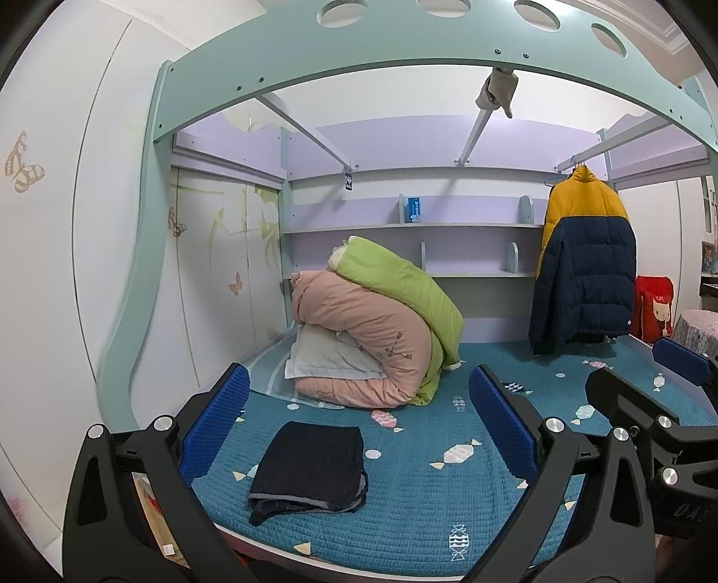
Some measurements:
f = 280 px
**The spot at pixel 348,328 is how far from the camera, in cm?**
around 91.5 cm

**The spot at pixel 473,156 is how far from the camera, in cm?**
around 120.3 cm

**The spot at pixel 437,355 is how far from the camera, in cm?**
around 94.3 cm

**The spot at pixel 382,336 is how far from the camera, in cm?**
around 87.0 cm

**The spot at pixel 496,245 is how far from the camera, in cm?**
around 123.8 cm

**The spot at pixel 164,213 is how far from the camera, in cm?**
around 65.2 cm

